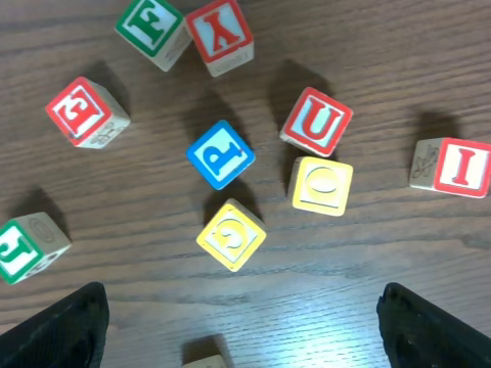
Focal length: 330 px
**If this photo were flipped top to bottom, would the yellow cube at pixel [231, 236] appear to the right or left of the block at pixel [29, 243]?**
right

**Filling the blank in 'the yellow cube at pixel [231, 236] is to the ___ of the block at pixel [29, 243]', which word makes it false, left or right?**
left

